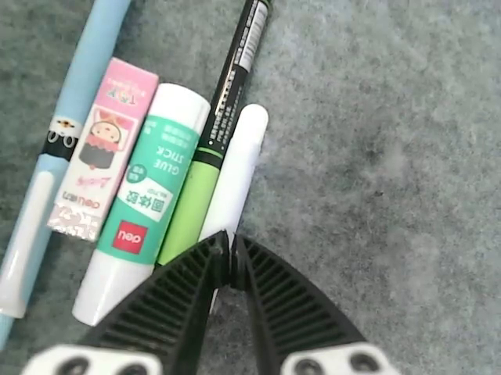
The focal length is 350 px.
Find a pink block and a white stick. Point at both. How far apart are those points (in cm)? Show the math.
Pink block: pixel (99, 148), depth: about 11.7 cm
White stick: pixel (234, 172), depth: about 13.4 cm
Gap in the image plane: about 4.4 cm
Depth gap = 13.4 - 11.7 = 1.7 cm
Straight-line distance = sqrt(gap in the image plane^2 + depth gap^2) = sqrt(4.4^2 + 1.7^2) = 4.7 cm
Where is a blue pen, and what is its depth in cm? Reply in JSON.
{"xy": [77, 94], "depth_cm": 12.2}
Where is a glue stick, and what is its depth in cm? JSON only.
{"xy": [144, 196], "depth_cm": 11.6}
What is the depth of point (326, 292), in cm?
14.9
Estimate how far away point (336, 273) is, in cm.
15.0
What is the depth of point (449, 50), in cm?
17.4
